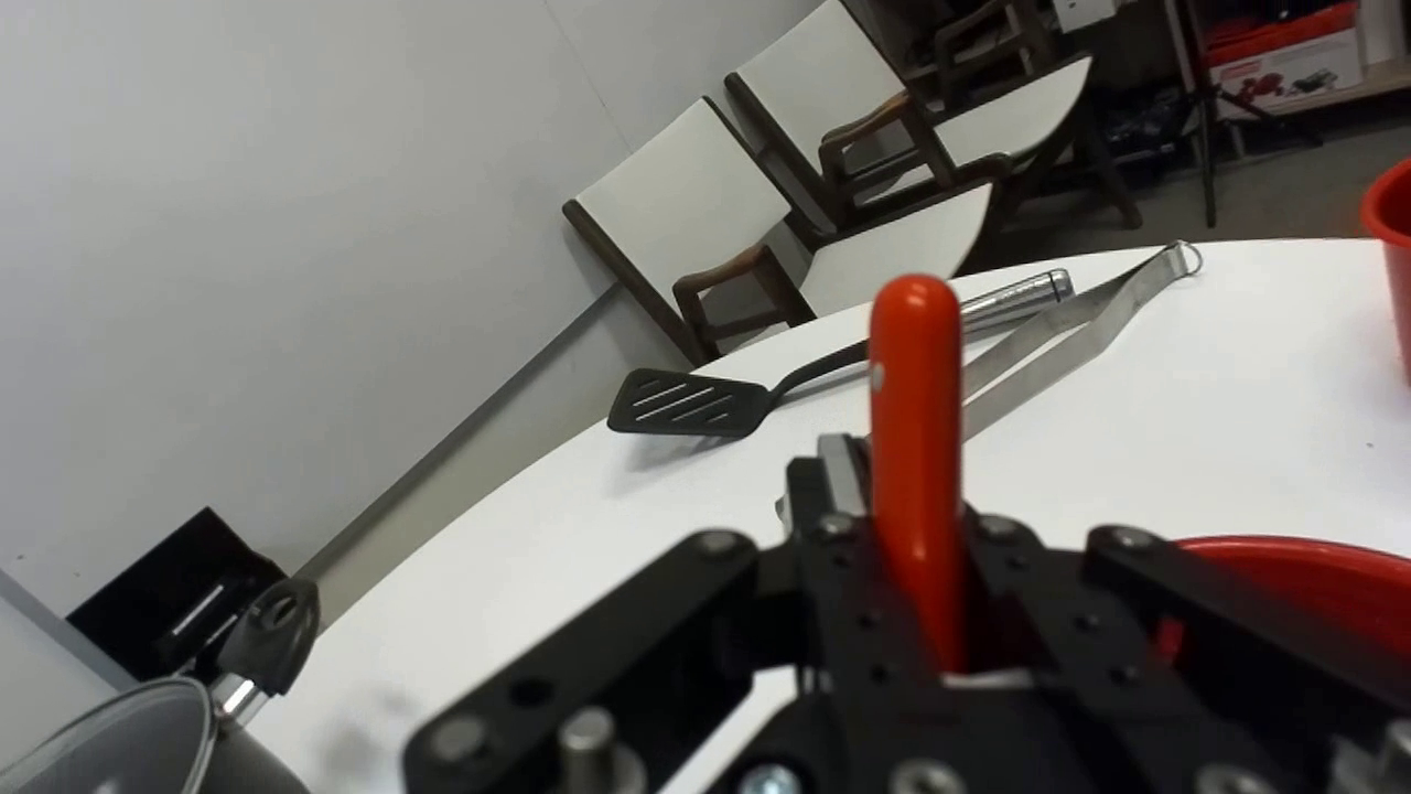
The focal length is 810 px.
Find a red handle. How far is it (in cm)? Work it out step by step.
Pixel: (913, 343)
Opposite edges: (872, 473), (959, 472)
Apparent size = sqrt((959 - 872)^2 + (473 - 472)^2) = 87 px
True size: about 1.3 cm
Distance from the camera = focal length * true size / apparent size = 810 * 1.3 / 87 = 12.1 cm
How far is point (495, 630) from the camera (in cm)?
52.2
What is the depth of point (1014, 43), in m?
2.087
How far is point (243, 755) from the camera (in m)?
0.377
